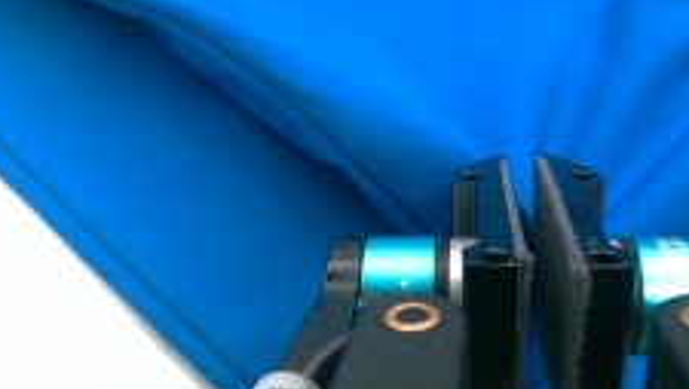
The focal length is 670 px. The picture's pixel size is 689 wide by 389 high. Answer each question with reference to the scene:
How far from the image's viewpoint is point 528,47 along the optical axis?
5.92 inches

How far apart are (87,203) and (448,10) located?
88mm

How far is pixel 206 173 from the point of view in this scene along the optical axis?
0.477 ft

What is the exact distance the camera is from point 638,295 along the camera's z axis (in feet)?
0.254

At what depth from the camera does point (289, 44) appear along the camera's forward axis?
13.4cm

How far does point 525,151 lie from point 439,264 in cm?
5.4

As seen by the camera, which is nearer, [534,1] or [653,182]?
[653,182]

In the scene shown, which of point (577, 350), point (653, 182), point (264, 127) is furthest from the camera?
point (264, 127)

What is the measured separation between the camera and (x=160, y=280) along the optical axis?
0.424 feet

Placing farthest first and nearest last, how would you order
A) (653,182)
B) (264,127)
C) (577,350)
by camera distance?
(264,127) > (653,182) > (577,350)

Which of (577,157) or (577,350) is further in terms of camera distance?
(577,157)

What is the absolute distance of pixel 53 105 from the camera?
152mm

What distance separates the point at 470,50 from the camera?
5.86 inches

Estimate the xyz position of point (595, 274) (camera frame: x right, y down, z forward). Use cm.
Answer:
(2.9, 0.9, 7.4)

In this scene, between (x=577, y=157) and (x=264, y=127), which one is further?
(x=264, y=127)

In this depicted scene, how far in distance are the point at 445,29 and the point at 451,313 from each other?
0.318ft

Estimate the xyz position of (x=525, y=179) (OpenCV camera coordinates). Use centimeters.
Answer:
(3.5, -0.3, 12.7)

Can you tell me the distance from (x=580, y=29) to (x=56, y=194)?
0.119 m

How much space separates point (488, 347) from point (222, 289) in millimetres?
63

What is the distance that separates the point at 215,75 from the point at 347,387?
100mm

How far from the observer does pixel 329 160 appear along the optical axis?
0.136 m

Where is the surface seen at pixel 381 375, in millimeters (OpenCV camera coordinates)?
(4, 17, 64)

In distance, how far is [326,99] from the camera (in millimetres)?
127
